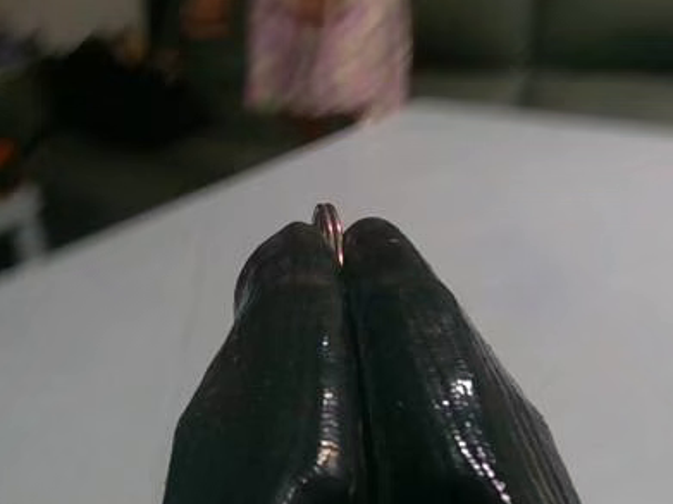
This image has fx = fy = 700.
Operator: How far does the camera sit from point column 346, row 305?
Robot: About 7.7 cm
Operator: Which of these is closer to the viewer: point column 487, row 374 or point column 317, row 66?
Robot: Point column 487, row 374
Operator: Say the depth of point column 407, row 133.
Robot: About 82.2 cm
